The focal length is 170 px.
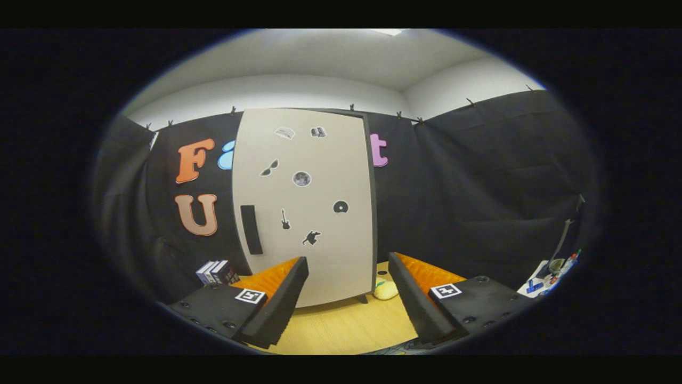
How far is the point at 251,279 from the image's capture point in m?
0.096

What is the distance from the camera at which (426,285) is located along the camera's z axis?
8.7 cm

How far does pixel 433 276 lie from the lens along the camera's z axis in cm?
9.5

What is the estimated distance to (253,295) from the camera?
0.230ft

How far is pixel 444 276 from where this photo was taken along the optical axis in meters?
0.092

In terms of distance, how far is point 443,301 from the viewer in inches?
2.39

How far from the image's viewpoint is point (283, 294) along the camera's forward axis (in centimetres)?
8.4

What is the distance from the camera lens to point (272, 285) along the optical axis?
9.3 cm

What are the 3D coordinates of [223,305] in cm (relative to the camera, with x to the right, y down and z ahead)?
(-5.9, 6.0, 5.3)

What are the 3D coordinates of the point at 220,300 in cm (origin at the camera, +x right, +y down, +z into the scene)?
(-6.4, 5.9, 5.6)

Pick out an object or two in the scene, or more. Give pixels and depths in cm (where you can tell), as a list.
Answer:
- wooden table [341, 325]
- black cloth wall [480, 186]
- dark vertical handle [252, 230]
- cabinet [306, 208]
- square black-and-white marker [251, 296]: 6.8 cm
